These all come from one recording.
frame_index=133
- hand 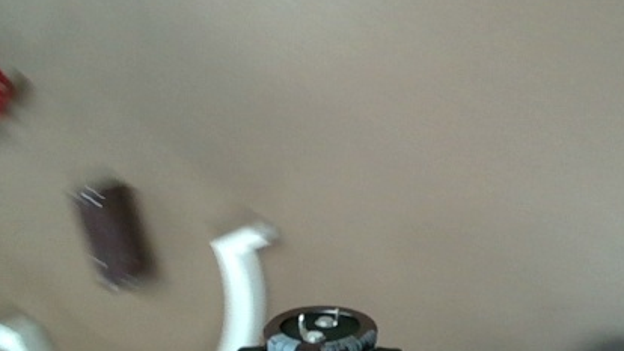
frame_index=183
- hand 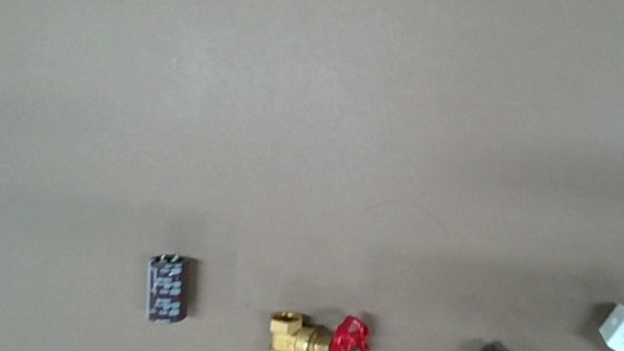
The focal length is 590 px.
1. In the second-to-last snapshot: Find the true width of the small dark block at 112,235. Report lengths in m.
~0.033 metres.
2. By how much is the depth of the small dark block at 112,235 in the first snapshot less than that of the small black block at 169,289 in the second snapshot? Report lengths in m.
0.094 metres.
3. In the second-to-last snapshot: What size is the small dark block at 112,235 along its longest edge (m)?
~0.064 metres.
